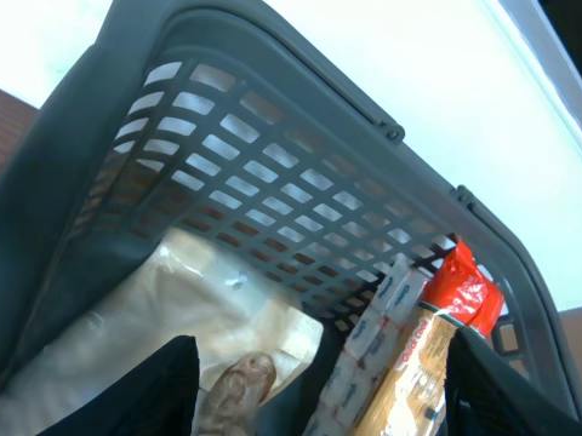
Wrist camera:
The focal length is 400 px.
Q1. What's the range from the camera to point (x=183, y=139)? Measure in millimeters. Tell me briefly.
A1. Somewhere near 267 mm.

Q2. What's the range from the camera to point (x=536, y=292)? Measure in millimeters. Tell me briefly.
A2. Somewhere near 378 mm.

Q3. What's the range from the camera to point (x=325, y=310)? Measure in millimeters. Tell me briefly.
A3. Somewhere near 484 mm.

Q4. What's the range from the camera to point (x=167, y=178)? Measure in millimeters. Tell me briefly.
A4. Somewhere near 300 mm.

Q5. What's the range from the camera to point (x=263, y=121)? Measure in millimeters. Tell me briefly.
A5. Somewhere near 256 mm.

